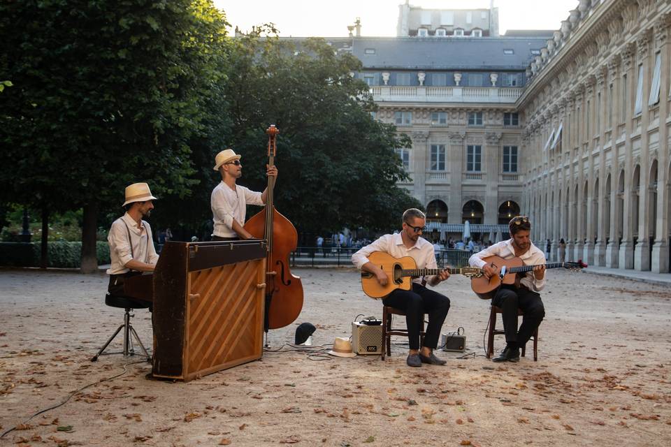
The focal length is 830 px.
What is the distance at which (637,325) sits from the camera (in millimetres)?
13070

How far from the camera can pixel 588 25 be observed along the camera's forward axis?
4278 cm

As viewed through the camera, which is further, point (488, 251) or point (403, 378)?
point (488, 251)

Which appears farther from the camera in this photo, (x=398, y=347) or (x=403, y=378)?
(x=398, y=347)

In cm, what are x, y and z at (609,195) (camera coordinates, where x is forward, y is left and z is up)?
(4112, -1358, 140)

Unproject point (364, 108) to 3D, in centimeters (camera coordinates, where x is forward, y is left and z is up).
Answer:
(3609, -126, 499)

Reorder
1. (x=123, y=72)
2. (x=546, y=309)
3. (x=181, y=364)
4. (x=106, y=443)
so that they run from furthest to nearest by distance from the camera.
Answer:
1. (x=123, y=72)
2. (x=546, y=309)
3. (x=181, y=364)
4. (x=106, y=443)

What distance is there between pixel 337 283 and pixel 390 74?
53180mm

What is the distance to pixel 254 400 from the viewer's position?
6.25 metres

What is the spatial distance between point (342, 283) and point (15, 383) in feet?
55.4

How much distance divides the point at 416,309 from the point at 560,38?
5198 cm

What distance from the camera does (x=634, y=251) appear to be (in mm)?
36000

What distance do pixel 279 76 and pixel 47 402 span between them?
88.8ft

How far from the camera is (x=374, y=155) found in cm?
3334

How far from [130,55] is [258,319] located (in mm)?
14754

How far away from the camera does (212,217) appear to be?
31.9 metres

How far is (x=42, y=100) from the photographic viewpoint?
21797mm

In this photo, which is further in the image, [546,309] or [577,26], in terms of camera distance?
[577,26]

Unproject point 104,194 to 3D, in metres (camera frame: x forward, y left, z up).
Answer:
(22.38, 6.22, 0.78)

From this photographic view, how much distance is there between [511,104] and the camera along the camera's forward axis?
230 ft

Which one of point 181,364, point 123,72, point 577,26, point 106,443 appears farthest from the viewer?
point 577,26

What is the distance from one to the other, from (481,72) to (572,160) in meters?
26.0

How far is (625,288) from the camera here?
936 inches
